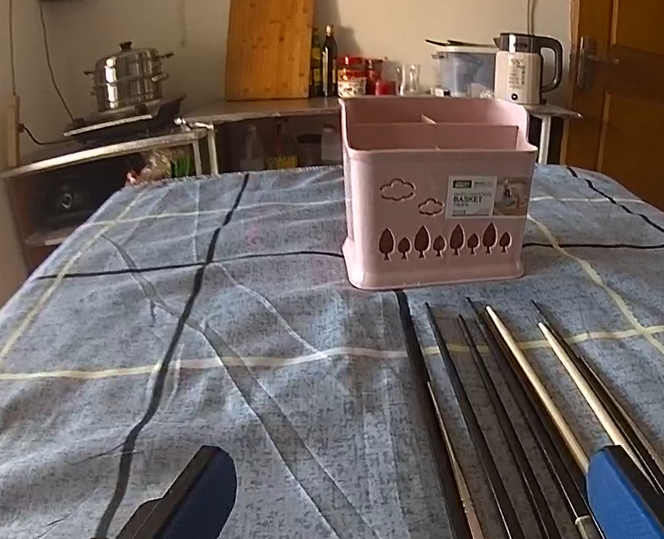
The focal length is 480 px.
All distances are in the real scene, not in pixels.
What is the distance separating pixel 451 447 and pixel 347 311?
140mm

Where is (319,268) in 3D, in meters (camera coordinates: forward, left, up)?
(0.407, 0.011, 0.001)

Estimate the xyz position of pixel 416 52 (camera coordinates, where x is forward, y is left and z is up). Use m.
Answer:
(1.631, -0.284, 0.817)

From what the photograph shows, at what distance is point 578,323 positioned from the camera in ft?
1.00

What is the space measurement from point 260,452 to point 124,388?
110mm

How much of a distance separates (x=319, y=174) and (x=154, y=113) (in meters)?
0.88

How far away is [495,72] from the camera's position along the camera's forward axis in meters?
1.32

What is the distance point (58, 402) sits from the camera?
10.41 inches

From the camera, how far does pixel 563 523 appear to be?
6.62 inches

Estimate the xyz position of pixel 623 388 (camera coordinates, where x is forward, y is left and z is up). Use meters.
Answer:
(0.240, -0.173, -0.069)

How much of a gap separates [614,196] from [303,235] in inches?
17.26

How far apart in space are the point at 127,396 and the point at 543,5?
1.93 m

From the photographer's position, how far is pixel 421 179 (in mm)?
339

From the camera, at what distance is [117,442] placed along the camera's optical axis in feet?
0.76

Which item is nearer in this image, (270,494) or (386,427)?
(270,494)

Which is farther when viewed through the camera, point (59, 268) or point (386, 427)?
point (59, 268)

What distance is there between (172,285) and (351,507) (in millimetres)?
261

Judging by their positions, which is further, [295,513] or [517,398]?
[517,398]

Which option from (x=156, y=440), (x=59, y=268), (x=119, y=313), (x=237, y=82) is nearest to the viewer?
(x=156, y=440)

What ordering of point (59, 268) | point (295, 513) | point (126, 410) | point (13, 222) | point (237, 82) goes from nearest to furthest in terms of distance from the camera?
point (295, 513), point (126, 410), point (59, 268), point (13, 222), point (237, 82)

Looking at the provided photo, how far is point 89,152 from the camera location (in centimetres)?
126.1

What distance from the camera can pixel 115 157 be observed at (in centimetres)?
142.6

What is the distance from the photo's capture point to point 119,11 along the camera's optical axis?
1.52m
